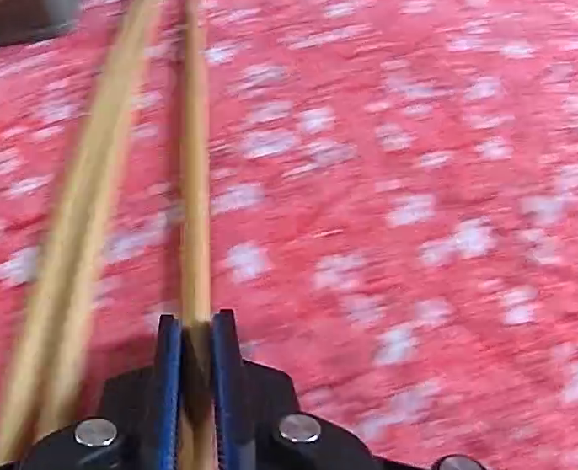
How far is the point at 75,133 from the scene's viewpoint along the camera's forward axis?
0.165 metres

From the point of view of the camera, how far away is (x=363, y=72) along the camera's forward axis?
186mm

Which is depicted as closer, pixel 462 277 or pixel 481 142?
pixel 462 277

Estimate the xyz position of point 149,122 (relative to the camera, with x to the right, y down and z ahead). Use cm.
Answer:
(-4.7, -3.8, 16.9)

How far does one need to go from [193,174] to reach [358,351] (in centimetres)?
7.2

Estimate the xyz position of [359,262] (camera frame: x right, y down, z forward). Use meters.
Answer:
(0.020, 0.008, 0.143)

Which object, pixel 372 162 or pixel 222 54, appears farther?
pixel 222 54

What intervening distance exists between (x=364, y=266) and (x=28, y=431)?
98 mm

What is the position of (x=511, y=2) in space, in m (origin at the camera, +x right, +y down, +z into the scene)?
(0.115, -0.111, 0.223)

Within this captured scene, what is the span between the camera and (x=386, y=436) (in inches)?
4.63

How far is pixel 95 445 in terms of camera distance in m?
0.073

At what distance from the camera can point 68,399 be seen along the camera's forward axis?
11.6cm

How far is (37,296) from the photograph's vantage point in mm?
131

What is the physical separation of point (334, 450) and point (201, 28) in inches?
6.87

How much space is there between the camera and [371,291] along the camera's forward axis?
139 millimetres

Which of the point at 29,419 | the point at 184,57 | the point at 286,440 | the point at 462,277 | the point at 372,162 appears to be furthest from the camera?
the point at 184,57

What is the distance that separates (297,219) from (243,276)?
0.024m

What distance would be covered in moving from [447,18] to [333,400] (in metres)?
0.171

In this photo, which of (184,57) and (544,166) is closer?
(544,166)

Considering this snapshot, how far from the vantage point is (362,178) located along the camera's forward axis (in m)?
0.159

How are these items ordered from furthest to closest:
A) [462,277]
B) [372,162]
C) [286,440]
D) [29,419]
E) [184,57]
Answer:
[184,57], [372,162], [462,277], [29,419], [286,440]

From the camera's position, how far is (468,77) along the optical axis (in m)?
0.188
